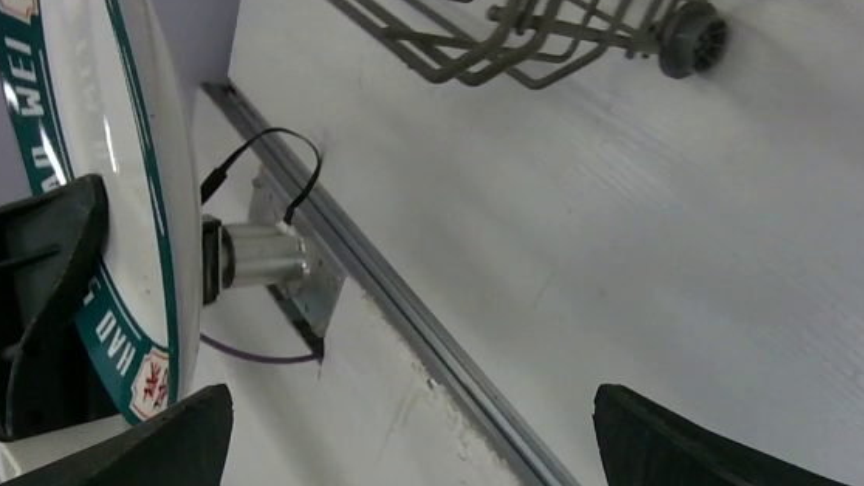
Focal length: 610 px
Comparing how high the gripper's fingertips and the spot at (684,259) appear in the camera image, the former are lower.
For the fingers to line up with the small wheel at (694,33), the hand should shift 0.13 m right.
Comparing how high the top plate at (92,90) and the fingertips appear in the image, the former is higher.
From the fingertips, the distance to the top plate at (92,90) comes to 0.17 m.
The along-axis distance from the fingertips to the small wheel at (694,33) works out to 0.20 m.
